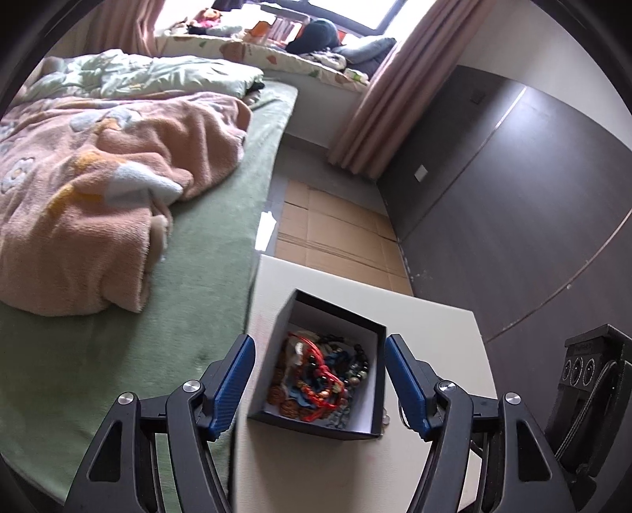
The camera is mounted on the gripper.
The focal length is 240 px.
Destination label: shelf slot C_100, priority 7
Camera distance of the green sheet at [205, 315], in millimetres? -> 226
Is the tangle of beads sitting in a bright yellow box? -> No, the box holding the beads is black on the outside, not bright yellow.
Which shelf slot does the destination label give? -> The label gives shelf slot C_100.
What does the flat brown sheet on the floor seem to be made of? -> Cardboard
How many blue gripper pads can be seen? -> Two
